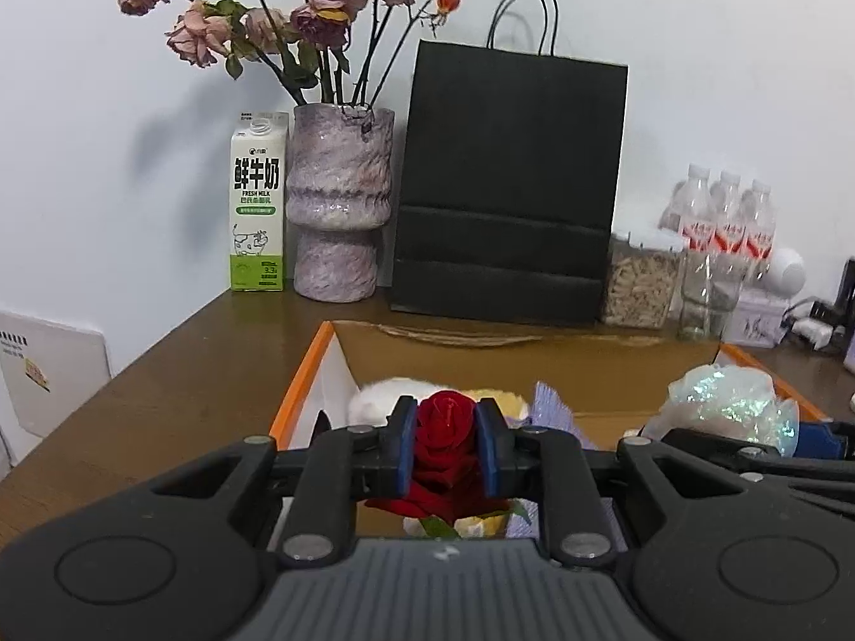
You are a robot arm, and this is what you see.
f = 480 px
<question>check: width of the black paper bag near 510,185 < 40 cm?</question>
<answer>yes</answer>
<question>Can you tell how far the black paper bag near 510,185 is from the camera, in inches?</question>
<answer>around 20.9 in</answer>
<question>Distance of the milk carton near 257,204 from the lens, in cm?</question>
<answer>around 55.3 cm</answer>
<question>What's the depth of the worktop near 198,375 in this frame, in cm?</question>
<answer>around 36.9 cm</answer>
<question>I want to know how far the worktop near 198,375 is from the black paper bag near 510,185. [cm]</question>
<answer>around 38.3 cm</answer>
